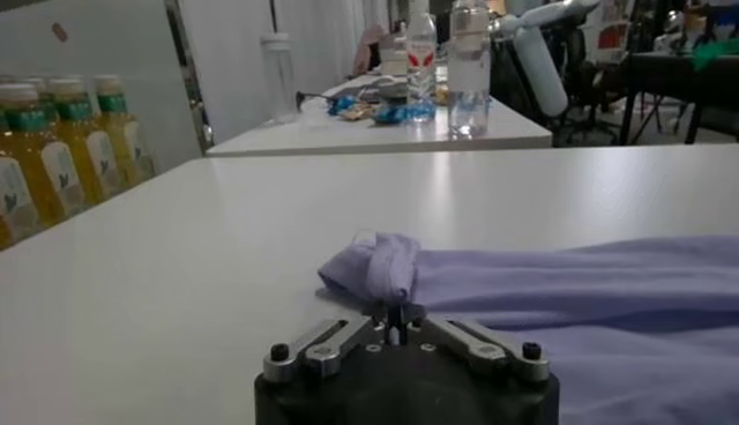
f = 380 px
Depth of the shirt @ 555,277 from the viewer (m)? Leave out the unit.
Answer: 0.237
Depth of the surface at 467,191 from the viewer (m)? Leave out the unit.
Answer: 0.400
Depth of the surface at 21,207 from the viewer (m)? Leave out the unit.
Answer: 0.486
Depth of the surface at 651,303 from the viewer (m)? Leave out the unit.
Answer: 0.213
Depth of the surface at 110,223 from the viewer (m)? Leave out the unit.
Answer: 0.393
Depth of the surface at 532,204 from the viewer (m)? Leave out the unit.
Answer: 0.356
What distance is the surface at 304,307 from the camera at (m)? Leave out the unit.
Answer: 0.241
